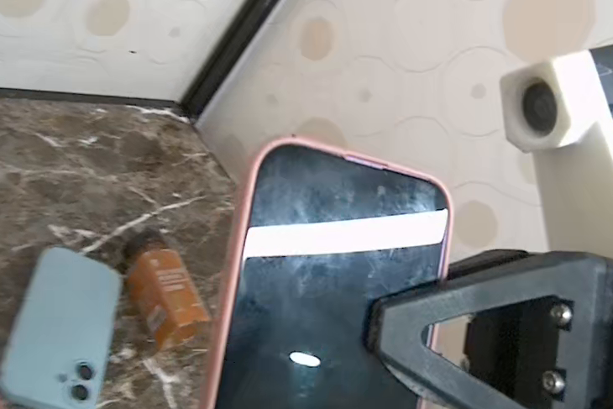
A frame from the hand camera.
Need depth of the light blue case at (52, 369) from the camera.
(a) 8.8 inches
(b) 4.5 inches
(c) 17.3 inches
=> c
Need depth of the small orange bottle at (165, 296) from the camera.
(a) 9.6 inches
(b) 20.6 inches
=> b
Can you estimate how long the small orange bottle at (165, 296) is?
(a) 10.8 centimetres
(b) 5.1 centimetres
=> a
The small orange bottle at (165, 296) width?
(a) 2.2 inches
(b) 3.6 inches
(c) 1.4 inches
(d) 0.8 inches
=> a
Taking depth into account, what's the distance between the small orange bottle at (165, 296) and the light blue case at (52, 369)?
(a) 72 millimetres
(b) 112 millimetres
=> b
